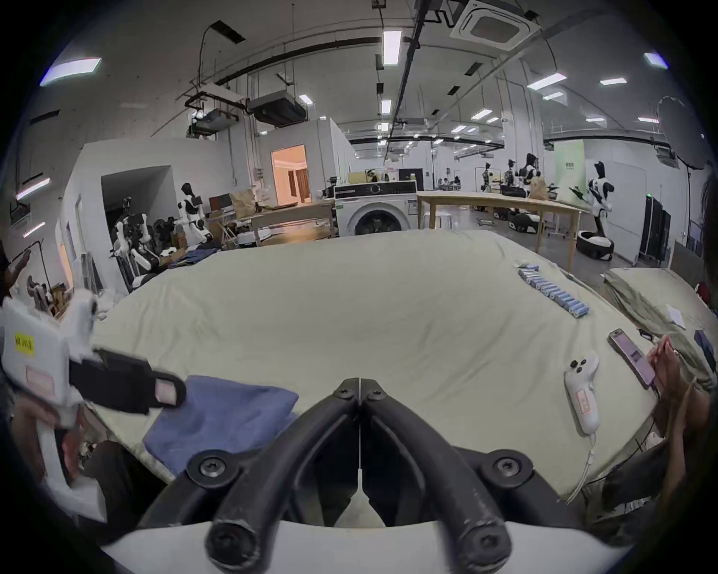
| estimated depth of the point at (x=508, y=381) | 0.24 m |
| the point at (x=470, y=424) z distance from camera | 0.20 m |
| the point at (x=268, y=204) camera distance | 1.88 m |
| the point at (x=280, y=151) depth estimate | 5.41 m |
